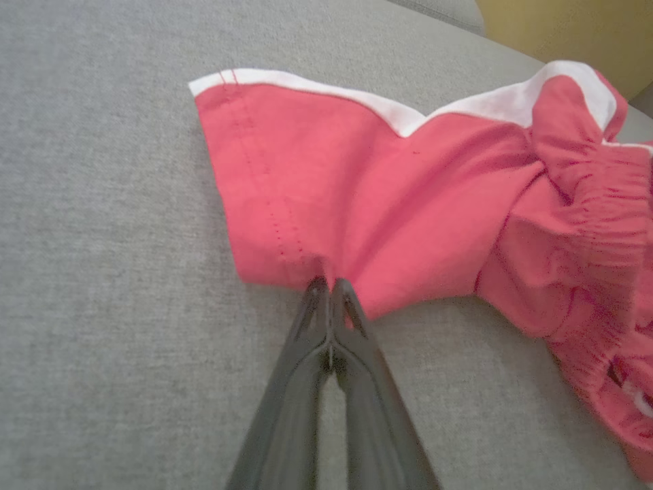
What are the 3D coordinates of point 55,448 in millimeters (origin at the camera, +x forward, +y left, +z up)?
(85, 74, -56)

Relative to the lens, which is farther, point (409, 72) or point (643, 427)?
point (409, 72)

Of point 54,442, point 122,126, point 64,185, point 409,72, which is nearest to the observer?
point 54,442

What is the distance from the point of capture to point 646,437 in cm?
12.7

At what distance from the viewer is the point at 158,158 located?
0.136 meters

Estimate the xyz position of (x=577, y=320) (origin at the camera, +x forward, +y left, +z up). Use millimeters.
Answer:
(129, -101, -31)

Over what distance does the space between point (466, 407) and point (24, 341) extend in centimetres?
15.6

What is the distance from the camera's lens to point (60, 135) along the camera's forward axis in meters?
0.127

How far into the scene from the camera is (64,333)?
0.319 feet

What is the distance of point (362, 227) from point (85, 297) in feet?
0.310

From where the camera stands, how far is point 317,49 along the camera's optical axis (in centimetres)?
22.0

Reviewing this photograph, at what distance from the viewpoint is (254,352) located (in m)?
0.113

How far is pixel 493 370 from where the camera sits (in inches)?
5.62

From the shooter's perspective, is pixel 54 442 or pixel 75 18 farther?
pixel 75 18

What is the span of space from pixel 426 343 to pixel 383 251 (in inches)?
1.86

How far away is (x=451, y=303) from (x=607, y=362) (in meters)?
0.063

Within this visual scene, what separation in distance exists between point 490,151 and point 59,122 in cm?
18.1

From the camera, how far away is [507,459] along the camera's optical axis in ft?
0.423

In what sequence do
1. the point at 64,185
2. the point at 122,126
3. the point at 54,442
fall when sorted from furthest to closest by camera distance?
the point at 122,126
the point at 64,185
the point at 54,442

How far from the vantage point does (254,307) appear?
12.0 centimetres

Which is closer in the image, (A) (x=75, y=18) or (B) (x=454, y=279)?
(B) (x=454, y=279)

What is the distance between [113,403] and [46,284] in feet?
0.142

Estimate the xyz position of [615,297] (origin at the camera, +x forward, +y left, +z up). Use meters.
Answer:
(0.111, -0.101, -0.018)
